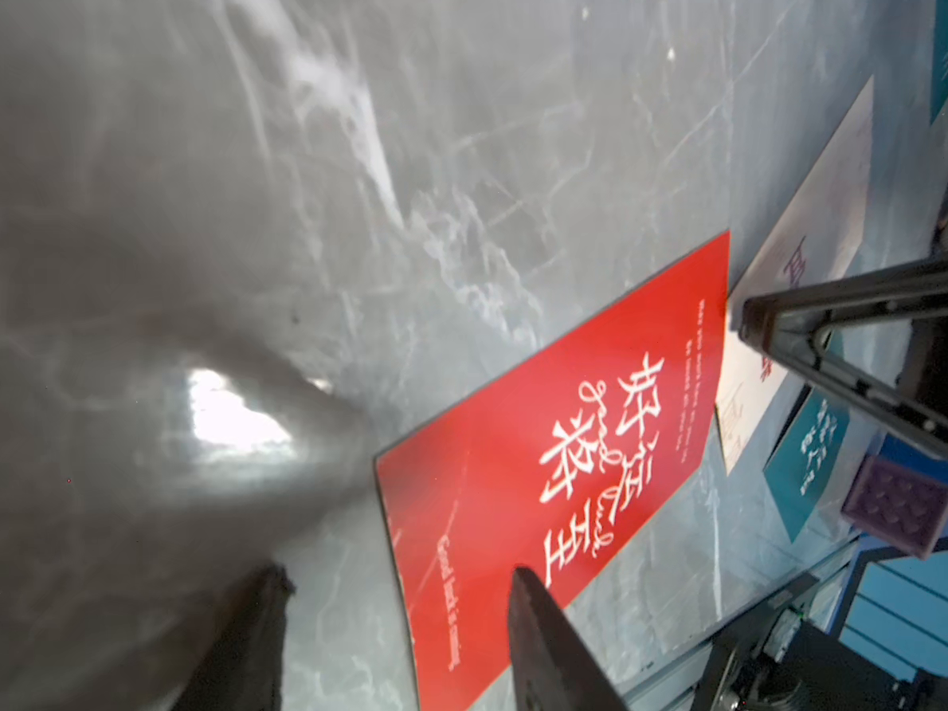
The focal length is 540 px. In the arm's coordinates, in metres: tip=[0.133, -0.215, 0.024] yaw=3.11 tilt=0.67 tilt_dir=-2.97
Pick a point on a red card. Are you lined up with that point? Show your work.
Red card: pixel (530, 480)
Going straight down, the gripper lands at: (358, 548)
Gap right in the picture ≈ 0.052 m
Gap up in the picture ≈ -0.008 m (as if seen from straight overhead; perspective puts the point's pixel above the landing spot)
Picture right, in the arm's axes = (cos(yaw), sin(yaw)) = (cos(3.11), sin(3.11)) = (-1.000, 0.032)
Picture up, in the arm's axes = (-sin(yaw), cos(yaw)) = (-0.032, -1.000)
Move = gap right × picture right + gap up × picture up = 0.052 × (-1.000, 0.032) + (-0.008) × (-0.032, -1.000) = (-0.052, 0.010) m
New position = tip + move = (0.133, -0.215) + (-0.052, 0.010) = (0.081, -0.205) m
Length of the move = √((-0.052)² + 0.010²) = 0.053 m
Lined up (within 0.02 m)? 0.053 ≥ 0.02, so no
